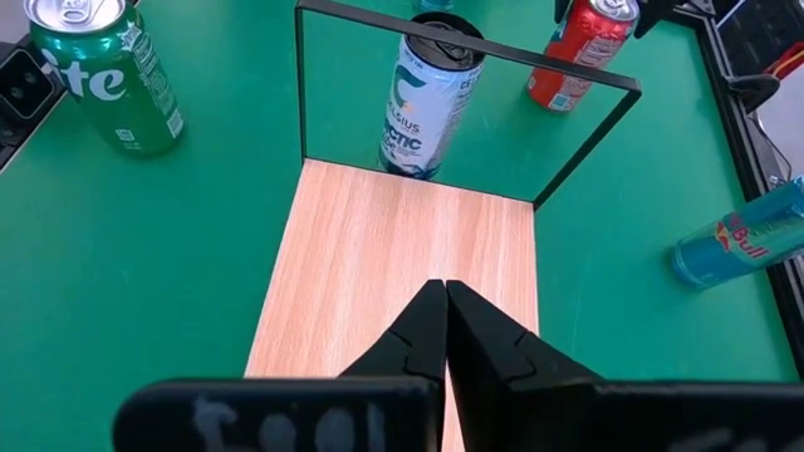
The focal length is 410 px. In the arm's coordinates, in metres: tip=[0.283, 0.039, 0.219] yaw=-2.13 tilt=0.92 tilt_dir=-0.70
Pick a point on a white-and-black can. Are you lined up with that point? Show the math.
White-and-black can: pixel (436, 70)
Spot straight below the gripper: (369, 409)
Offset right in the picture ≈ 0.018 m
Offset up in the picture ≈ 0.168 m
Picture right, in the arm's axes = (cos(yaw), sin(yaw)) = (cos(-2.13), sin(-2.13)) = (-0.531, -0.848)
Picture up, in the arm's axes = (-sin(yaw), cos(yaw)) = (0.848, -0.531)
Move = offset right * picture right + offset up * picture up = 0.018 * (-0.531, -0.848) + 0.168 * (0.848, -0.531) = (0.133, -0.104) m
Target = tip + move = (0.283, 0.039) + (0.133, -0.104) = (0.416, -0.065) m
Distance to move = sqrt(0.133^2 + (-0.104)^2) = 0.169 m
Lined up (within 0.02 m)? 0.169 >= 0.02, so no
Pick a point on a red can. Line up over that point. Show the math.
Red can: pixel (598, 23)
Spot straight below the gripper: (369, 409)
Offset right in the picture ≈ 0.193 m
Offset up in the picture ≈ 0.331 m
Picture right, in the arm's axes = (cos(yaw), sin(yaw)) = (cos(-2.13), sin(-2.13)) = (-0.531, -0.848)
Picture up, in the arm's axes = (-sin(yaw), cos(yaw)) = (0.848, -0.531)
Move = offset right * picture right + offset up * picture up = 0.193 * (-0.531, -0.848) + 0.331 * (0.848, -0.531) = (0.178, -0.339) m
Target = tip + move = (0.283, 0.039) + (0.178, -0.339) = (0.461, -0.300) m
Distance to move = sqrt(0.178^2 + (-0.339)^2) = 0.383 m
Lined up before the move (within 0.02 m)? 0.383 >= 0.02, so no
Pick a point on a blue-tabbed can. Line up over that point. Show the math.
Blue-tabbed can: pixel (751, 239)
Spot straight below the gripper: (369, 409)
Offset right in the picture ≈ 0.296 m
Offset up in the picture ≈ 0.123 m
Picture right, in the arm's axes = (cos(yaw), sin(yaw)) = (cos(-2.13), sin(-2.13)) = (-0.531, -0.848)
Picture up, in the arm's axes = (-sin(yaw), cos(yaw)) = (0.848, -0.531)
Move = offset right * picture right + offset up * picture up = 0.296 * (-0.531, -0.848) + 0.123 * (0.848, -0.531) = (-0.053, -0.316) m
Target = tip + move = (0.283, 0.039) + (-0.053, -0.316) = (0.230, -0.277) m
Distance to move = sqrt((-0.053)^2 + (-0.316)^2) = 0.320 m
Lined up before the move (within 0.02 m)? 0.320 >= 0.02, so no
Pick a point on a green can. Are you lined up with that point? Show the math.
Green can: pixel (91, 37)
Spot straight below the gripper: (369, 409)
Offset right in the picture ≈ -0.195 m
Offset up in the picture ≈ 0.191 m
Picture right, in the arm's axes = (cos(yaw), sin(yaw)) = (cos(-2.13), sin(-2.13)) = (-0.531, -0.848)
Picture up, in the arm's axes = (-sin(yaw), cos(yaw)) = (0.848, -0.531)
Move = offset right * picture right + offset up * picture up = -0.195 * (-0.531, -0.848) + 0.191 * (0.848, -0.531) = (0.266, 0.064) m
Target = tip + move = (0.283, 0.039) + (0.266, 0.064) = (0.549, 0.103) m
Distance to move = sqrt(0.266^2 + 0.064^2) = 0.274 m
Lined up (within 0.02 m)? 0.274 >= 0.02, so no
